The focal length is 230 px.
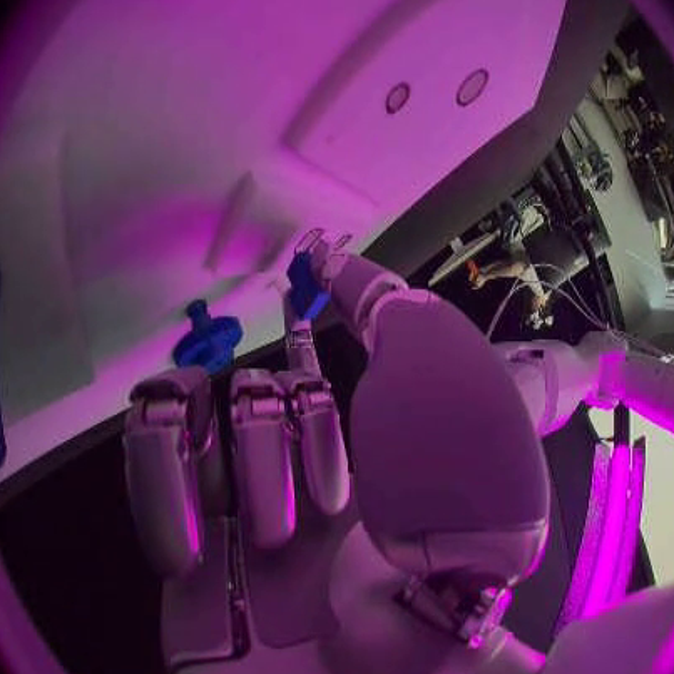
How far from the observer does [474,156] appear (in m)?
0.160

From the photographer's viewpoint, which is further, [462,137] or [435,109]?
[462,137]

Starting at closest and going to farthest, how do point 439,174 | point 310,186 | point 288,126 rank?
point 288,126 → point 310,186 → point 439,174

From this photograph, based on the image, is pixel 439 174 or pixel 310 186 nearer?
pixel 310 186

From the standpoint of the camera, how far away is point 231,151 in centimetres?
6.5

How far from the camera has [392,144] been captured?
0.325ft

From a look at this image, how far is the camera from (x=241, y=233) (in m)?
0.096

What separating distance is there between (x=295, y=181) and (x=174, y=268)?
0.066 meters

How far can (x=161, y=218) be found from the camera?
6.6 centimetres

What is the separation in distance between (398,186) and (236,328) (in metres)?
0.154

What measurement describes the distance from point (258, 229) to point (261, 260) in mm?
24

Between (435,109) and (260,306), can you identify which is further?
(260,306)

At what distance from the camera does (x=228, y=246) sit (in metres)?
0.097

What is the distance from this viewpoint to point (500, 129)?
130 mm

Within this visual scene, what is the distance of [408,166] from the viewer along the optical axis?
0.127m

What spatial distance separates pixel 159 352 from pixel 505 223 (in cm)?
155.2

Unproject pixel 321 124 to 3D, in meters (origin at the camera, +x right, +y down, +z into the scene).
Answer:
(-0.006, -0.063, 0.070)

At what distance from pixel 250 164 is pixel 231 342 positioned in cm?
12.7

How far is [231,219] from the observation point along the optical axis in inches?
3.48

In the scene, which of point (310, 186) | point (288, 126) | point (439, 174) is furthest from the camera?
point (439, 174)

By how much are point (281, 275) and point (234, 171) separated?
0.100 metres

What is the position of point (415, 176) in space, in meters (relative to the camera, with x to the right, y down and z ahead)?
(0.057, -0.096, 0.145)

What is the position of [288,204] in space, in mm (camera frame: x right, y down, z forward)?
(-24, -51, 100)
